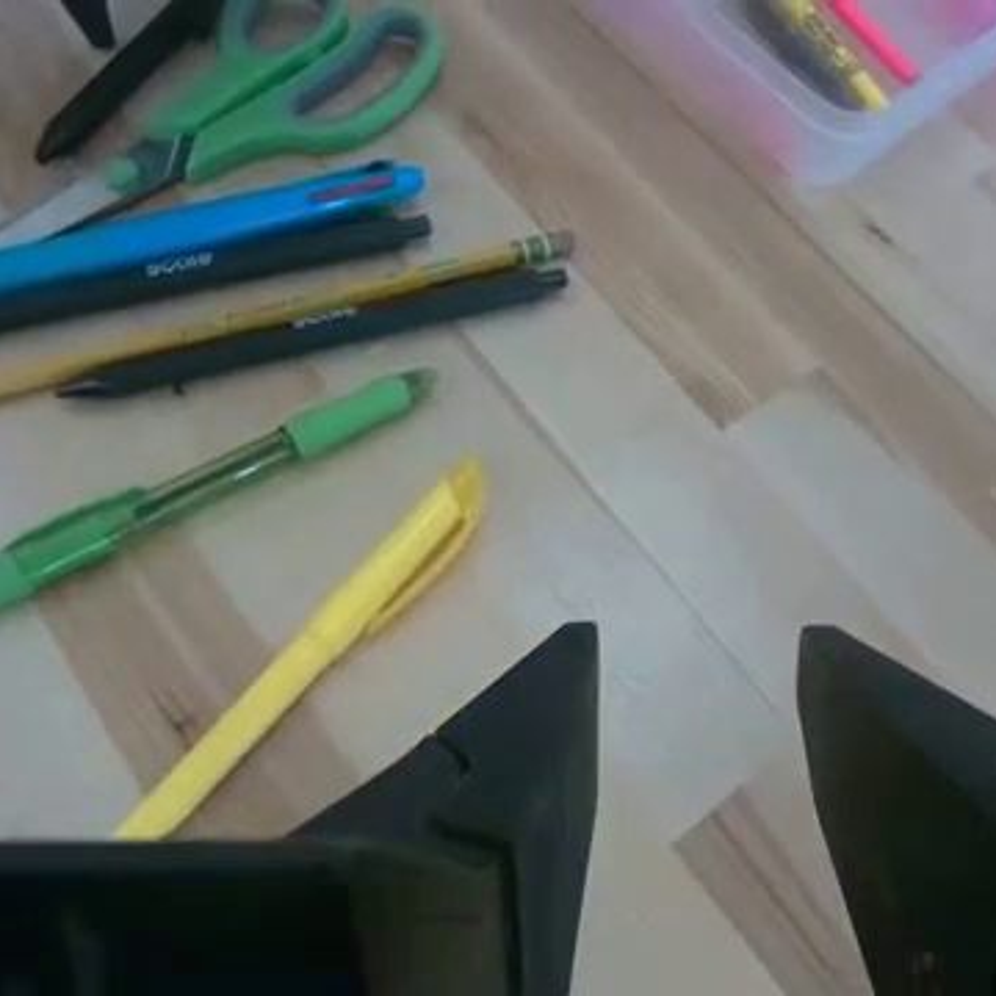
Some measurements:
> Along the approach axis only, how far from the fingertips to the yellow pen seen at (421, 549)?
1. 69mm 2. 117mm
2
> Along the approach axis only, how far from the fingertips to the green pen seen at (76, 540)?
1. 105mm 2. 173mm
1
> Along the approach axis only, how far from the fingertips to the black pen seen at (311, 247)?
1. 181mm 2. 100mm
1
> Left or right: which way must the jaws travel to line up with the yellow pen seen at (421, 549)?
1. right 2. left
2
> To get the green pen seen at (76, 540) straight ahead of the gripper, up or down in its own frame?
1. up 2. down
2
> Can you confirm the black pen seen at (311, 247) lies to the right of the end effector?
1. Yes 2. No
2
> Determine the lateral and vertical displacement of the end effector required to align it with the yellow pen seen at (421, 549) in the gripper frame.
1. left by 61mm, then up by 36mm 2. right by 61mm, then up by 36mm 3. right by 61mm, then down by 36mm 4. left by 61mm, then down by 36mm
4
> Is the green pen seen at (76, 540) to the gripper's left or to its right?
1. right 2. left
2
